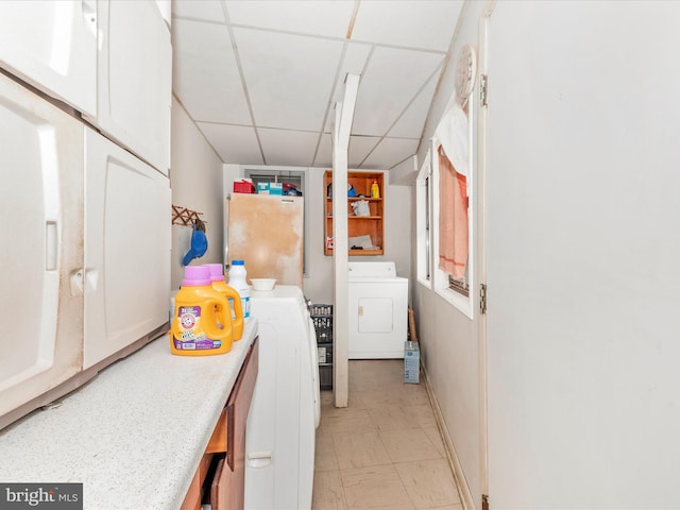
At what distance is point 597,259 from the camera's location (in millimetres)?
667

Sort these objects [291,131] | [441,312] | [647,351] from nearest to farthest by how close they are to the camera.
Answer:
[647,351] < [441,312] < [291,131]

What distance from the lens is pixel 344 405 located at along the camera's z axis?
243 centimetres

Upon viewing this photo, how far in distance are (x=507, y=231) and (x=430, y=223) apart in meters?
1.60

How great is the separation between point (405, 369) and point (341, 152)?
208 centimetres

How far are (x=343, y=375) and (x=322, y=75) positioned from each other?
2.30m

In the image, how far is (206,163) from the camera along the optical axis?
9.84 ft

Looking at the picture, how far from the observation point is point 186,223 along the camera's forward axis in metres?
2.26

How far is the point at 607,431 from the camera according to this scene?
64 centimetres

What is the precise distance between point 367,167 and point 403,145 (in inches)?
30.5

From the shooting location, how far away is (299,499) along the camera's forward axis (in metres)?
1.31

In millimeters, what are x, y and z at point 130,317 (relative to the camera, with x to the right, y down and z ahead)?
(-579, 172, 816)

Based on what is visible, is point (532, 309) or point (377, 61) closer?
point (532, 309)

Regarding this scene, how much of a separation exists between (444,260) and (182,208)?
2002 mm

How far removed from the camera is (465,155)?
1.63m

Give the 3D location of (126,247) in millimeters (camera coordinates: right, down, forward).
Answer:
(-576, -22, 799)

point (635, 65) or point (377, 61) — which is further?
point (377, 61)

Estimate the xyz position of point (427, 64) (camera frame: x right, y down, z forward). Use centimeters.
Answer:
(62, -135, 209)

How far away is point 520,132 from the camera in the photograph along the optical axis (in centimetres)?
100

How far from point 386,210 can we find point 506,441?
3267mm

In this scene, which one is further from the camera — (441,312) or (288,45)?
(441,312)

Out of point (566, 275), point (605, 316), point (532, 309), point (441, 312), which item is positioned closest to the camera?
point (605, 316)

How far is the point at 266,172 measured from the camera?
3.86m
